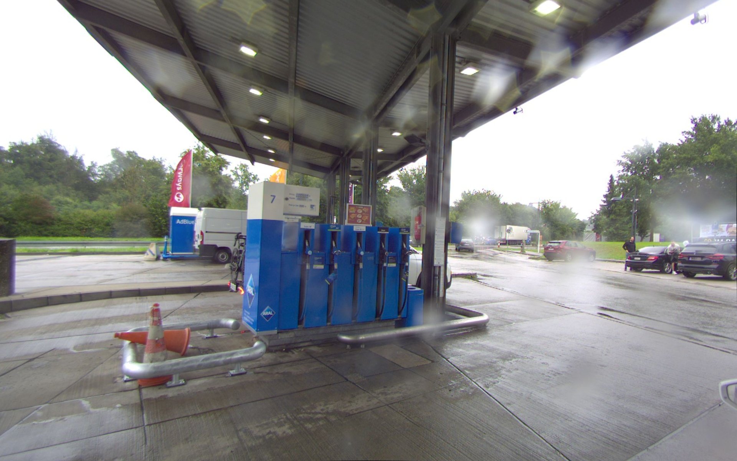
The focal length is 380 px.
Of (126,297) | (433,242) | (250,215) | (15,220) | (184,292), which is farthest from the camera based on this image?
(15,220)

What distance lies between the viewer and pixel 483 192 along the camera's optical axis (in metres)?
78.7

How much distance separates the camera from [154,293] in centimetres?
821

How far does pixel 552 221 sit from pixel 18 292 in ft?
274

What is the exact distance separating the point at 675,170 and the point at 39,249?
5699 cm

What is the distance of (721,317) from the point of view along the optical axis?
7392 mm

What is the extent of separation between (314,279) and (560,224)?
84.7 m

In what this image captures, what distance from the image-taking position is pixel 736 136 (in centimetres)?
4033

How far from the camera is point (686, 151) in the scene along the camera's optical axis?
42604 mm

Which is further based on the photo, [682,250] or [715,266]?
[682,250]

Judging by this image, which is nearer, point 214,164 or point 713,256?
point 713,256

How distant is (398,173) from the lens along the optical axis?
63256mm

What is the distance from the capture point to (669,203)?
53.1m

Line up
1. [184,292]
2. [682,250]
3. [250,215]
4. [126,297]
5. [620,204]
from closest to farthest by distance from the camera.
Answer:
[250,215] < [126,297] < [184,292] < [682,250] < [620,204]

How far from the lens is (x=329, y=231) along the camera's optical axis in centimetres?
515

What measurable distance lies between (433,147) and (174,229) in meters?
16.3

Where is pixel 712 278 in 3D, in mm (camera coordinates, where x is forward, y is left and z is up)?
(15702, -14164, -1806)

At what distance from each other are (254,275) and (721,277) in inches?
787

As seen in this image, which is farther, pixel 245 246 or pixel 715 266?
pixel 715 266

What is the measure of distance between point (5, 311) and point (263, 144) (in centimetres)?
1511

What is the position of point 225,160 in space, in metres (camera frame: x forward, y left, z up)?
(44.14, 17.05, 8.20)

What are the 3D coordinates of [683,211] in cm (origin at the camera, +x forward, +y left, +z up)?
(5053, -4169, 276)

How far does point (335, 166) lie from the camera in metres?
21.8
